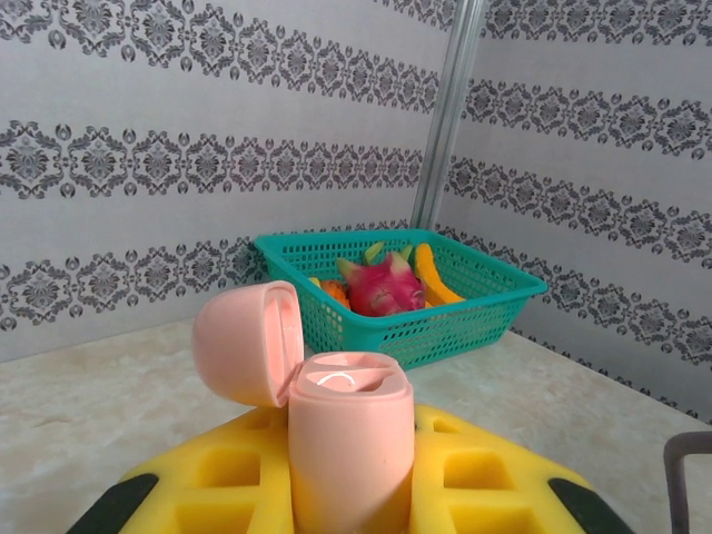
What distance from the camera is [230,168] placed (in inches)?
21.62

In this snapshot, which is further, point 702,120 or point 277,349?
point 702,120

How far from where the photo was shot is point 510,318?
61.8 centimetres

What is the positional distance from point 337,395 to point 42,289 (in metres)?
0.489

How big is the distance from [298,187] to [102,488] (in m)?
0.438

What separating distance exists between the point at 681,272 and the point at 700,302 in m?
0.046

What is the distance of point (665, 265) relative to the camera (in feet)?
2.010

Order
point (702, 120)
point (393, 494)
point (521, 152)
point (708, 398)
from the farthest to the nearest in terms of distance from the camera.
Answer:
point (521, 152)
point (708, 398)
point (702, 120)
point (393, 494)

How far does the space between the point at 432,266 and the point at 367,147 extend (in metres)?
0.219

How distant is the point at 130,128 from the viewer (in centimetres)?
44.9

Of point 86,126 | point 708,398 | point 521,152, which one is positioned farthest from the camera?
point 521,152

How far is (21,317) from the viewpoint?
437 mm

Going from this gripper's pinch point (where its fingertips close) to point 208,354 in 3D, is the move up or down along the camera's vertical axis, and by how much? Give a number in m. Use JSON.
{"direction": "up", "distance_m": 0.020}

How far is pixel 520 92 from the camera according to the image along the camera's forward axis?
0.715 metres

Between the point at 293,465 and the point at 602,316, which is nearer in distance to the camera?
the point at 293,465

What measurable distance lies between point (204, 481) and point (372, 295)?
19.62 inches

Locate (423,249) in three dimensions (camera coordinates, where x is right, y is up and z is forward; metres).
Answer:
(0.124, 0.035, 0.726)

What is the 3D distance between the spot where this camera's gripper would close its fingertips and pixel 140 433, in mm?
360

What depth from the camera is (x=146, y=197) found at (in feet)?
1.592

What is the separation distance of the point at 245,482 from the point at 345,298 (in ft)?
1.706

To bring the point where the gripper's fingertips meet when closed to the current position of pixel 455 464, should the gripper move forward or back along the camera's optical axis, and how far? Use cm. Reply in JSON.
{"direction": "back", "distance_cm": 2.3}

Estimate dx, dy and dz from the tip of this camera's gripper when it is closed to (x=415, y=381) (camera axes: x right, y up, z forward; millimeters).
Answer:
(80, -99, 433)

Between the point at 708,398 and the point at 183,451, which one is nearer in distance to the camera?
the point at 183,451

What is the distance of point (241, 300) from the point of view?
0.076 meters

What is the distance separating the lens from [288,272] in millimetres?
508

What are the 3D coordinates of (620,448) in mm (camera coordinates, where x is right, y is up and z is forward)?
(293, -192, 467)

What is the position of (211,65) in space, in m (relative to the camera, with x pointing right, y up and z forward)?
(-0.153, 0.230, 0.486)
